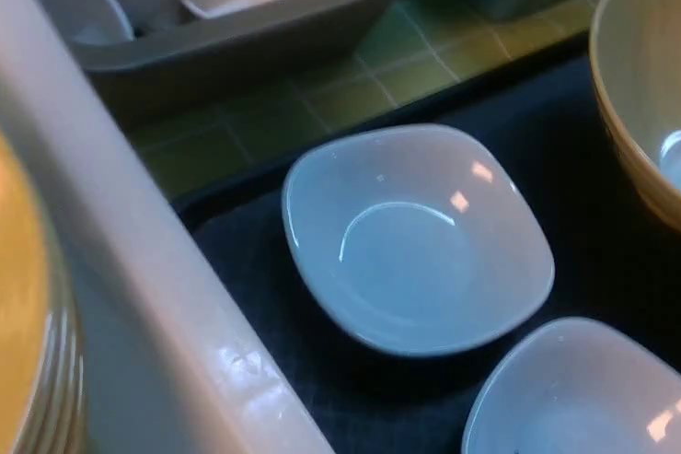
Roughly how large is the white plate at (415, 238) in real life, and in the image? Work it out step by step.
Real span ≈ 12.3 cm
Edges: (362, 135), (469, 348)
Apparent span = √((469 − 362)² + (348 − 135)²) = 238 px
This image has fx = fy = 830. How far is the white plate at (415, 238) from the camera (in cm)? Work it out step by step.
Distance = focal length × real span / apparent span = 830 × 12.3 / 238 = 42.9 cm
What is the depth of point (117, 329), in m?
0.253
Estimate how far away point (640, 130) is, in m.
0.504
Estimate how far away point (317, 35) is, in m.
0.439
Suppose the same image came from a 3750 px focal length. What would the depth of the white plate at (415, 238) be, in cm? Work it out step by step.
Distance = focal length × real span / apparent span = 3750 × 12.3 / 238 = 193.8 cm
